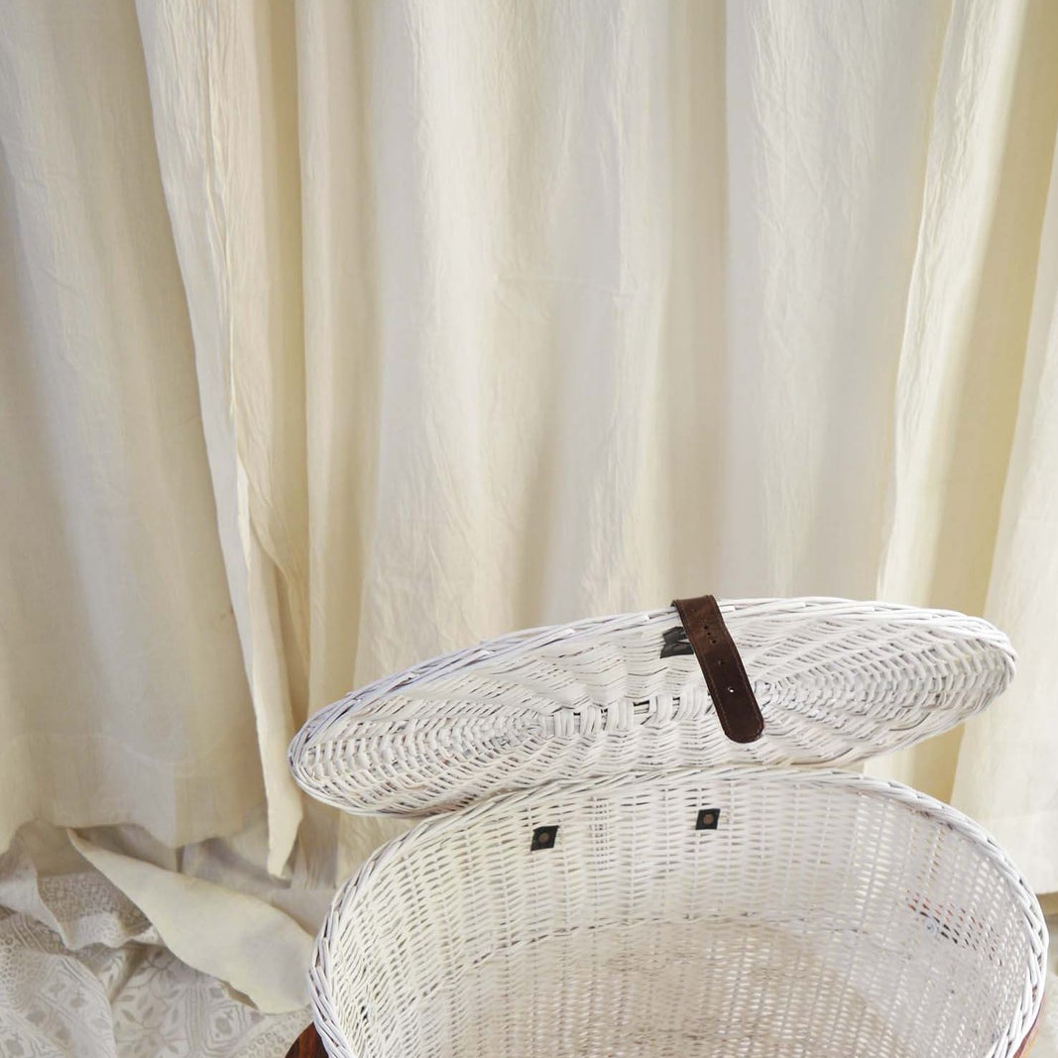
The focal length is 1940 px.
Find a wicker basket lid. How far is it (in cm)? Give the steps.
Position in the image: (651, 699)
Edge pixels: (290, 751), (1013, 653)
Size in the image = √((1013 − 290)² + (751 − 653)²) = 730 px
True size ≈ 46.4 cm
Depth = focal length × true size ÷ size in the image = 1940 × 46.4 ÷ 730 = 123.3 cm
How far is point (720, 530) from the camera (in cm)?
155.0
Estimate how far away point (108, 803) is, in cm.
167.5
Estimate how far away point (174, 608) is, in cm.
158.6
